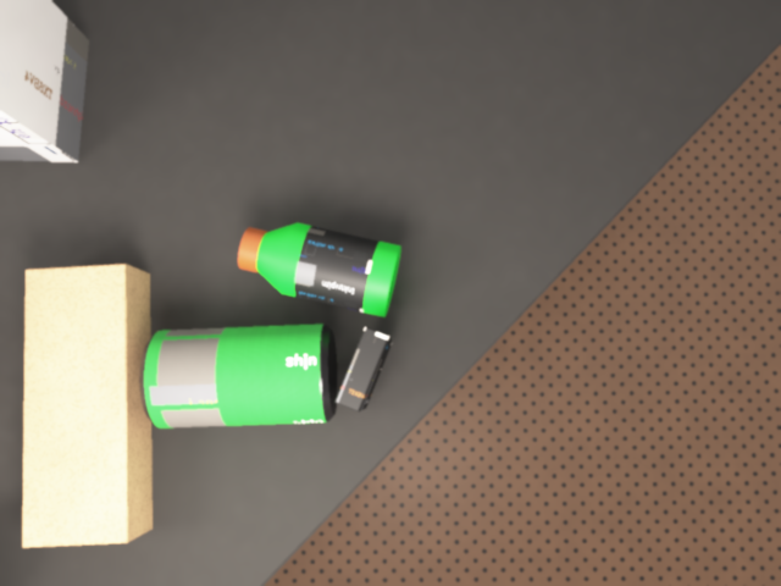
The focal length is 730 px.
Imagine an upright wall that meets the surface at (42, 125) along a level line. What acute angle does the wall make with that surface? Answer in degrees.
0°
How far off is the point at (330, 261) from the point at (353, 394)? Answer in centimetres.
9 centimetres
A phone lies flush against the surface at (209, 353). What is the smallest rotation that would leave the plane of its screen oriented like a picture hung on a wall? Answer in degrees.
63°
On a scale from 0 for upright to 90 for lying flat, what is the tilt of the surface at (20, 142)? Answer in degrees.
0°
